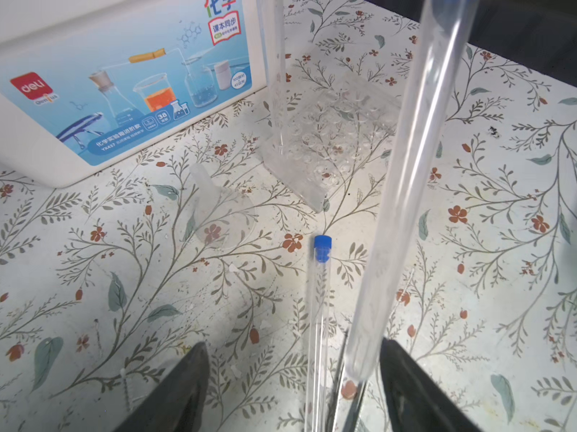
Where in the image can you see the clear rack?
[338,142]

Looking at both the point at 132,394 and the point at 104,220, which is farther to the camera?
the point at 104,220

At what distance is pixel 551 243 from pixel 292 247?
241 millimetres

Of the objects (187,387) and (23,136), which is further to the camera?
(23,136)

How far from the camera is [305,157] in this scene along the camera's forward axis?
26.1cm

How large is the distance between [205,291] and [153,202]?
10.2cm

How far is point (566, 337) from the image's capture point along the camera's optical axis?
7.46 inches

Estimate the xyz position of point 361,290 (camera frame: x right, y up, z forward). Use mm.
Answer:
(62, -59, 205)

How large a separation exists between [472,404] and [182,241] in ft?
0.859

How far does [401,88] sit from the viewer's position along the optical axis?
302 mm

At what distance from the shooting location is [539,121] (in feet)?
0.909

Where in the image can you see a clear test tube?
(416, 149)

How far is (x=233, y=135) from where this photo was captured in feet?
0.905

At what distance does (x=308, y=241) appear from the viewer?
8.90 inches

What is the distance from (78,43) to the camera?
0.166 metres

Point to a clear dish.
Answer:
(225, 220)

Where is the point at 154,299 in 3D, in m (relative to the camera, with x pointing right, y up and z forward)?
(-0.112, -0.066, 0.207)

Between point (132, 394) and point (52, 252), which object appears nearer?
point (132, 394)

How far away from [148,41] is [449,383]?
0.334 meters

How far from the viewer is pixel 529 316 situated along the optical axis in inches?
7.71
